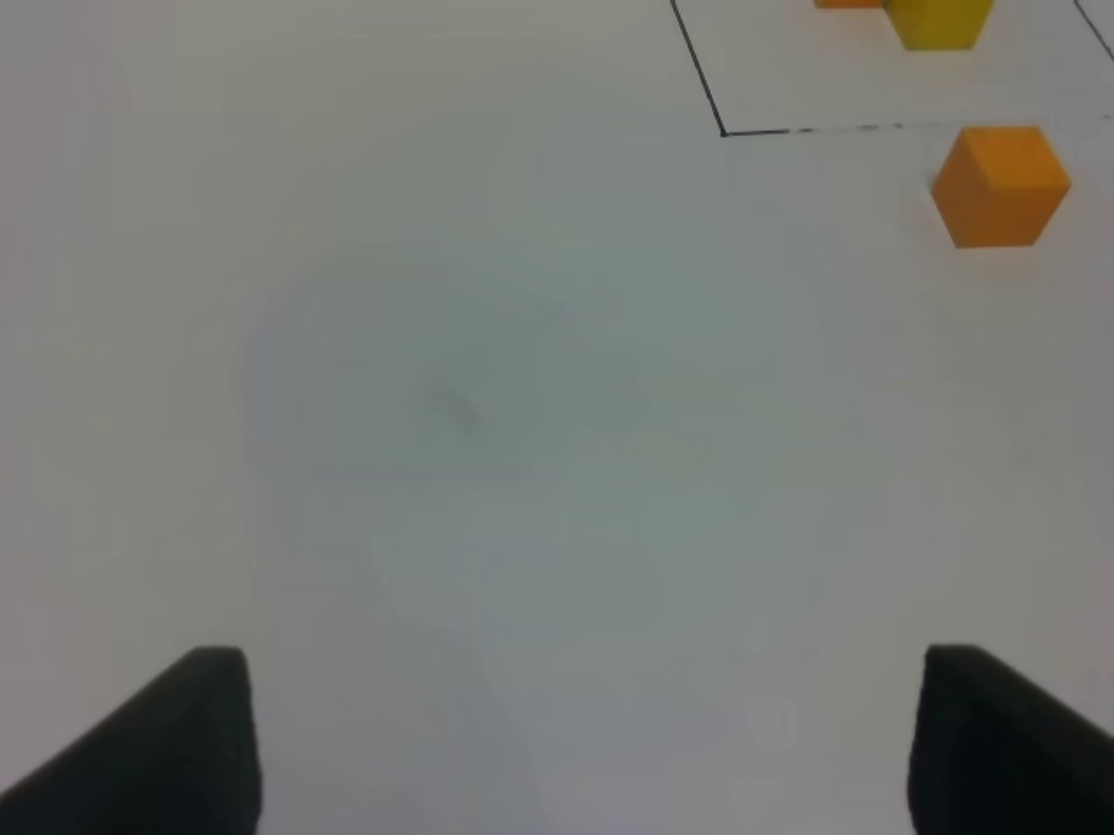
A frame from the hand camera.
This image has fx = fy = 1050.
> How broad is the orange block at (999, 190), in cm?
6.1 cm
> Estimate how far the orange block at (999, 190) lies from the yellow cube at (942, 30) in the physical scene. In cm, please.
15.9 cm
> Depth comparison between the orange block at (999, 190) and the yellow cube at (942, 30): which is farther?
the yellow cube
